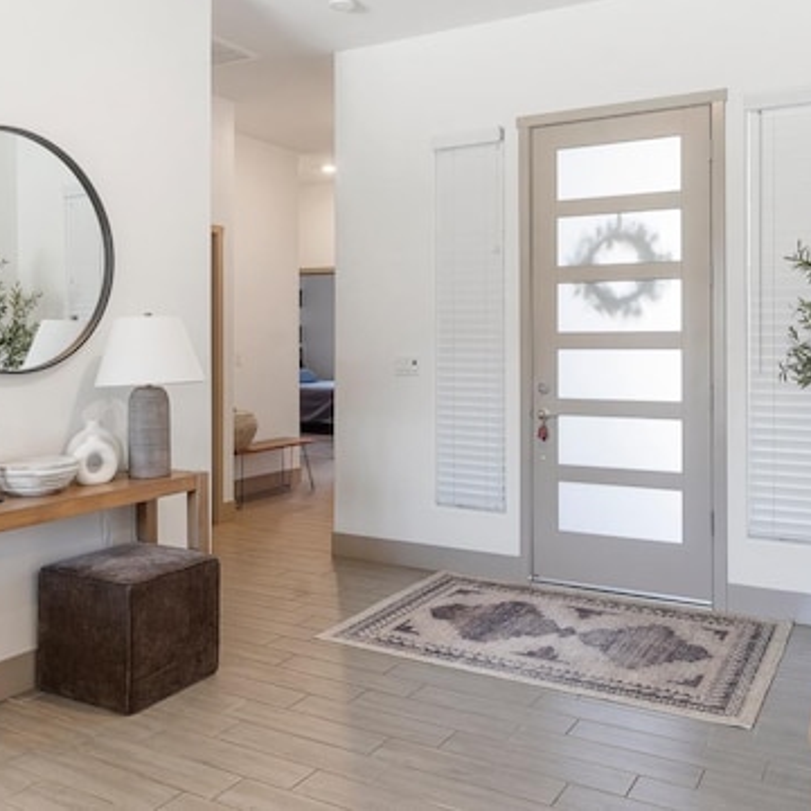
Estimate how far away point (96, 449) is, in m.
3.248
